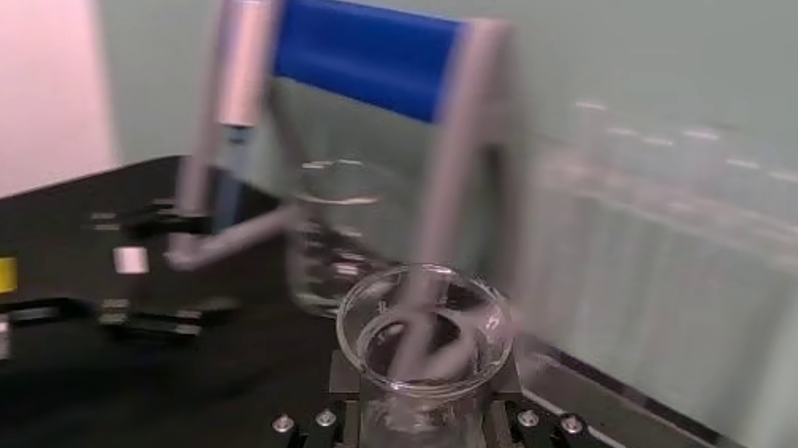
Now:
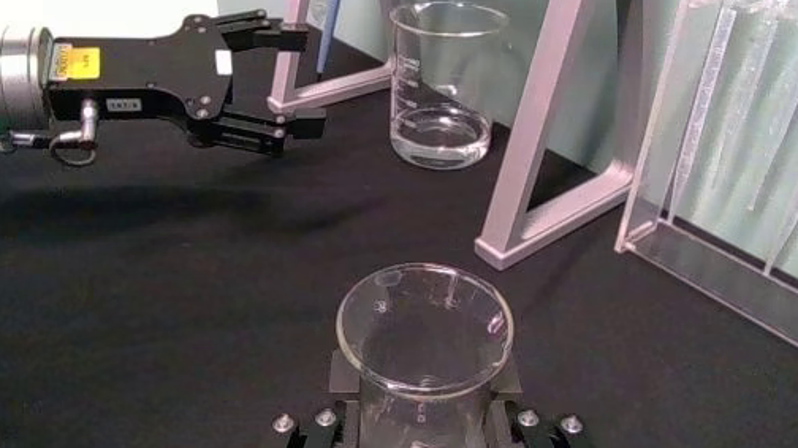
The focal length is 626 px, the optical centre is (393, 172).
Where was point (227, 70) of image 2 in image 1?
[136, 268]
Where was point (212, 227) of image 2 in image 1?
[123, 408]
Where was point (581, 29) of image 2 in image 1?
[458, 211]
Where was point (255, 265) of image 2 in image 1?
[169, 447]
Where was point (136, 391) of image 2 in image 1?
out of view
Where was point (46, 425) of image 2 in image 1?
out of view
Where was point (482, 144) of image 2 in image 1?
hidden
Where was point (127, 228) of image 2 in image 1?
[32, 419]
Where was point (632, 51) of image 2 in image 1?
[504, 213]
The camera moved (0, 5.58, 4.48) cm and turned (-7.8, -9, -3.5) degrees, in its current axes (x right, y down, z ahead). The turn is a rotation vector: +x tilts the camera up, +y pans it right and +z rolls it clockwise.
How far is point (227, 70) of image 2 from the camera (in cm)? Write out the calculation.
In image 1: (136, 268)
Lens distortion: small
Corrected for the turn = (136, 268) rotated by (7.8, 9, 3.5) degrees = (244, 167)
Shift in y = 167 - 70 = 97 px
Pixels from centre = 167 - 172 = -5 px
Depth = (focal length * move down - pixels from centre * move ahead) / shift = (626 * 5.58 - (-5) * 4.48) / 97 = (3493.08 - (-22.4)) / 97 = 3515.48 / 97 = 36.2 cm
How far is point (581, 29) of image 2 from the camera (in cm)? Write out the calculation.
In image 1: (458, 211)
Lens distortion: small
Corrected for the turn = (458, 211) rotated by (7.8, 9, 3.5) degrees = (560, 133)
Shift in y = 133 - 29 = 104 px
Pixels from centre = 133 - 172 = -39 px
Depth = (focal length * move down - pixels from centre * move ahead) / shift = (626 * 5.58 - (-39) * 4.48) / 104 = (3493.08 - (-174.72)) / 104 = 3667.8 / 104 = 35.3 cm
